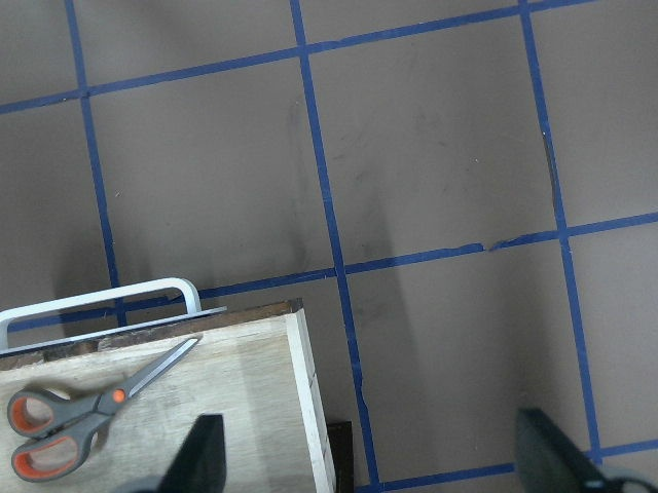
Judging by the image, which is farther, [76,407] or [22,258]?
[22,258]

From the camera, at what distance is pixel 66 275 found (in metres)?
0.518

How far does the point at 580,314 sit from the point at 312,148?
33.3 cm

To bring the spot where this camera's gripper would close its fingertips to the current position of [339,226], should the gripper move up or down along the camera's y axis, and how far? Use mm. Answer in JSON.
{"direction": "up", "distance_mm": 78}

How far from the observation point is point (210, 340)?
1.145ft

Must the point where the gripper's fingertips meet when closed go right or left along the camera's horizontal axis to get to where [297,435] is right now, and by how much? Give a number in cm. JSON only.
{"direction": "left", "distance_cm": 3.9}

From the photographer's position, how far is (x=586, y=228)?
0.497m

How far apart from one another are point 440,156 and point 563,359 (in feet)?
0.823

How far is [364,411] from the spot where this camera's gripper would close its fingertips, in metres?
0.369

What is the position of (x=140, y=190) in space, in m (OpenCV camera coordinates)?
(-0.210, -0.057, 0.513)

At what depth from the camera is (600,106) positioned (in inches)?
19.45

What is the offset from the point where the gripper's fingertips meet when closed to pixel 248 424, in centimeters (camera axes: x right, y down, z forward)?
(-7.7, 7.9, 20.3)

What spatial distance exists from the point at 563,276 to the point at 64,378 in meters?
0.474

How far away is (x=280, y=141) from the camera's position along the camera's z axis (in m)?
0.506

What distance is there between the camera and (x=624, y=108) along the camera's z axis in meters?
0.493

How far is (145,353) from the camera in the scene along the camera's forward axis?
0.353 m

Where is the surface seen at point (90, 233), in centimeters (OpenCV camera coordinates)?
(-26.5, -1.1, 51.6)

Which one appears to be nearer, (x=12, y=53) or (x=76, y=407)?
(x=76, y=407)

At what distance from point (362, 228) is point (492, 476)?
0.298m

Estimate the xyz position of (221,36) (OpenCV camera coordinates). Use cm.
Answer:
(-12.1, -22.1, 50.6)

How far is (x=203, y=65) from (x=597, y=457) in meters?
0.592

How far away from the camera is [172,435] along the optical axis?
14.51 inches

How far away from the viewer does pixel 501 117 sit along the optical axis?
49.8cm

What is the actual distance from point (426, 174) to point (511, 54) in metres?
0.152
